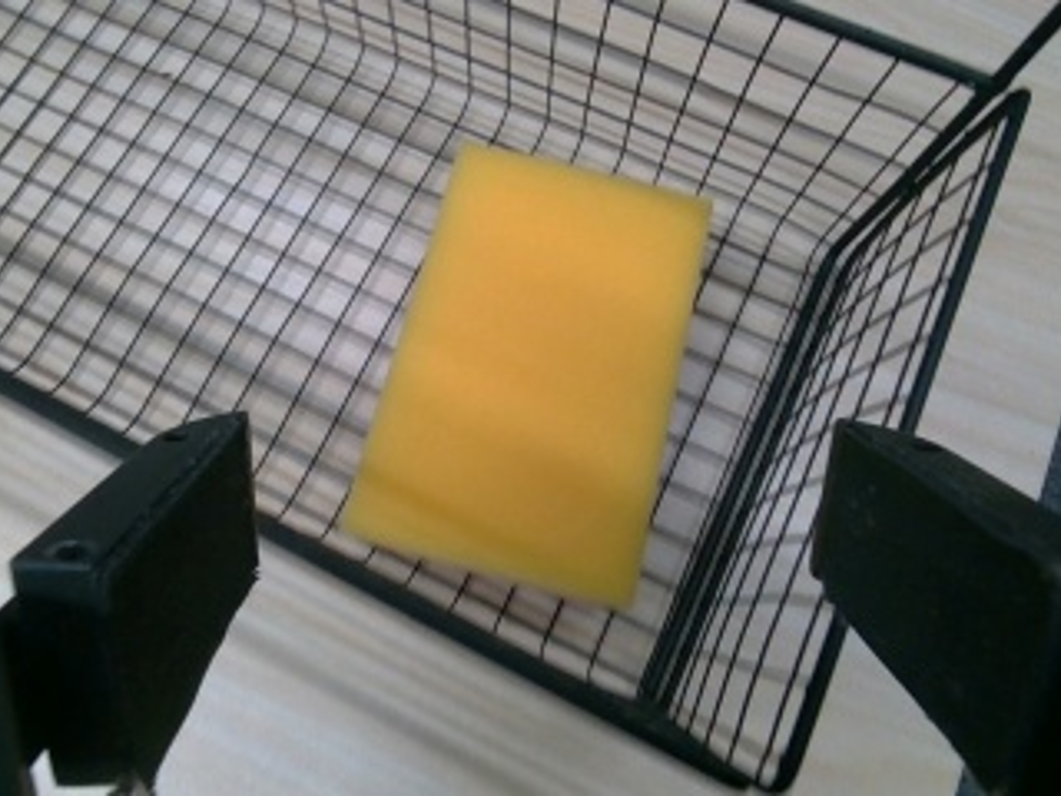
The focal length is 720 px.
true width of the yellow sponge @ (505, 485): 6.5 cm
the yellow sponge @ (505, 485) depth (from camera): 16.4 cm
